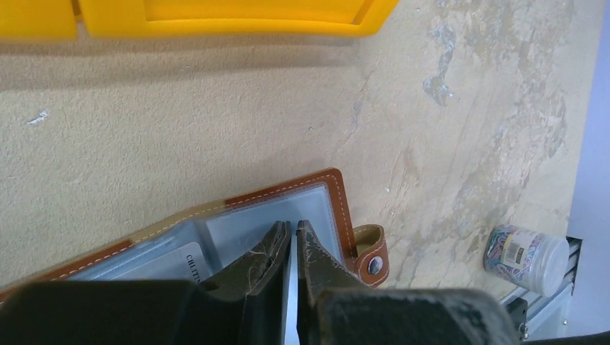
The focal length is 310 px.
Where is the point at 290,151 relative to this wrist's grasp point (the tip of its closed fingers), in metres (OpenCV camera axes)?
(-0.003, -0.038, 0.021)

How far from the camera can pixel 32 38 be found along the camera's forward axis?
83 millimetres

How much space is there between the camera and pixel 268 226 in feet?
0.489

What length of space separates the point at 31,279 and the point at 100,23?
0.098 meters

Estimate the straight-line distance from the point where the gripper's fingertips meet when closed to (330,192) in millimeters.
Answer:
25

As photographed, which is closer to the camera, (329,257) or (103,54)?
(329,257)

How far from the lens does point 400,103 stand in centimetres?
21.2

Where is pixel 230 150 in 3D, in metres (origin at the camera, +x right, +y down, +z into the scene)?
(-0.038, -0.012, 0.150)

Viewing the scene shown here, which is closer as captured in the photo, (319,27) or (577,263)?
(319,27)

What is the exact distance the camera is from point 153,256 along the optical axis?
12.9cm

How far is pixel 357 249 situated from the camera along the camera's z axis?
0.161 m

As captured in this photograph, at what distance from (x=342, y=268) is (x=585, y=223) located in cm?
56.1

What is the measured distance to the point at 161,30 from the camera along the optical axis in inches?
3.79

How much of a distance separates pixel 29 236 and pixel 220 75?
97 mm

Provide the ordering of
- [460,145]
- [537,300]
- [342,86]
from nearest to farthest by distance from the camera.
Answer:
[342,86] → [460,145] → [537,300]

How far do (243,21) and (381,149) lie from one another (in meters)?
0.129

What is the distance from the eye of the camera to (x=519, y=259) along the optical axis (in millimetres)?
297

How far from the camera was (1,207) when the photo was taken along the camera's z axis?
10.7 centimetres

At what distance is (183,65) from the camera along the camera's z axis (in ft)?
0.432

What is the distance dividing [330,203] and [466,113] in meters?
0.174

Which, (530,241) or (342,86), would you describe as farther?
(530,241)

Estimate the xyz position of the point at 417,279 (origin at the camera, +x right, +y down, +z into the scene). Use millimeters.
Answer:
(92, 89, 262)

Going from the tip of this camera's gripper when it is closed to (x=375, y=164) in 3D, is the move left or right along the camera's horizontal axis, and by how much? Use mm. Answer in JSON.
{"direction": "right", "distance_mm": 52}

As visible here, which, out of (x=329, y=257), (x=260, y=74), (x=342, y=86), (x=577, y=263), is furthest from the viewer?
(x=577, y=263)

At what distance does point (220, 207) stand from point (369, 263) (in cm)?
7.7

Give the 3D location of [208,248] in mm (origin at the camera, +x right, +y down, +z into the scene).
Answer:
(-45, 33, 139)

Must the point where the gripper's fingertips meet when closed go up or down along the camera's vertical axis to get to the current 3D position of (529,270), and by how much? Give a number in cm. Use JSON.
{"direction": "down", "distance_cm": 6.6}
